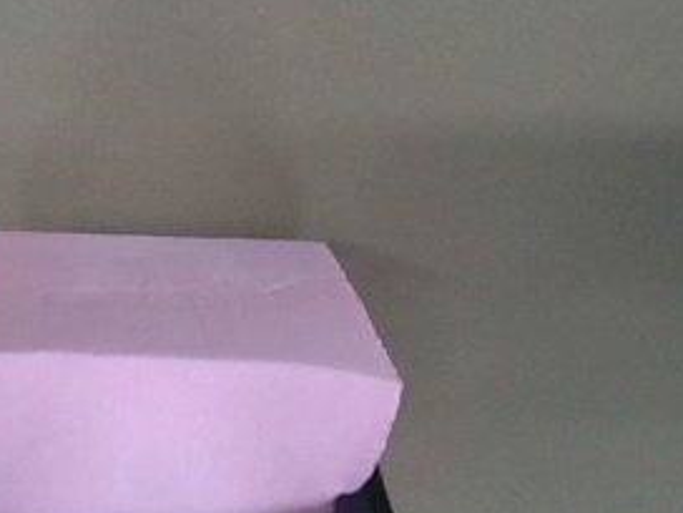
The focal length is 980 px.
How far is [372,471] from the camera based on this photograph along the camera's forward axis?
0.452 ft

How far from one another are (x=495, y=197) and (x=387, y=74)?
3.3cm

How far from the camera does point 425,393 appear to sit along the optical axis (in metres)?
0.206

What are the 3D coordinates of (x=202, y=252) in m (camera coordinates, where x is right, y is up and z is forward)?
(-0.025, 0.001, 0.172)

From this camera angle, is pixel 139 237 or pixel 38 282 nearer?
pixel 38 282

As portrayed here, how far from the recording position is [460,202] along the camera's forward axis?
0.197m

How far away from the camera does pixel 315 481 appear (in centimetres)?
13.5

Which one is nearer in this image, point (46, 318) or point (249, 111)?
point (46, 318)

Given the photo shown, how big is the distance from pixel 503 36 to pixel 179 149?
0.066 metres

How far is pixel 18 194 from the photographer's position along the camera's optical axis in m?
0.180

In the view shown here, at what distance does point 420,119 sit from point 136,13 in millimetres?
58

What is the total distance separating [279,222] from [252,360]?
6.7cm

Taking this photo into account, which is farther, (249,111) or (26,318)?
(249,111)

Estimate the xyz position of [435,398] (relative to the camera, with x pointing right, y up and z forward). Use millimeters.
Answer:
(18, -28, 206)

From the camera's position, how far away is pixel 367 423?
0.441 feet

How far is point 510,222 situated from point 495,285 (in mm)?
13

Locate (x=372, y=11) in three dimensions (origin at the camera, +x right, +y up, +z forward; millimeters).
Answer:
(6, 47, 183)

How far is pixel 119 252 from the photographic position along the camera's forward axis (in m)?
0.166

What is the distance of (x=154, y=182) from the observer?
0.606 ft

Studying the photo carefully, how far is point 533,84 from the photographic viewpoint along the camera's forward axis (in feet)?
0.634

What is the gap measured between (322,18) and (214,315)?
0.069 meters
